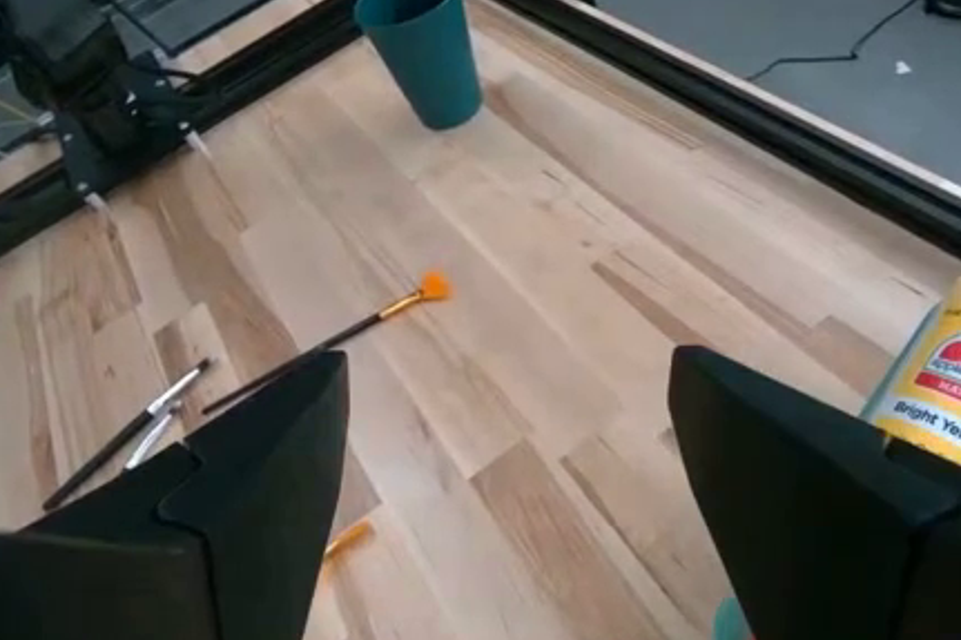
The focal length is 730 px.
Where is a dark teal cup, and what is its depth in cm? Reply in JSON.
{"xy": [418, 47], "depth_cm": 52.1}
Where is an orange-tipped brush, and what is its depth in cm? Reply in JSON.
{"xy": [431, 291], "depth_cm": 47.5}
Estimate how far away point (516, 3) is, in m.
0.659
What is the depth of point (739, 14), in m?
1.978
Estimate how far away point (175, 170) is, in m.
0.672
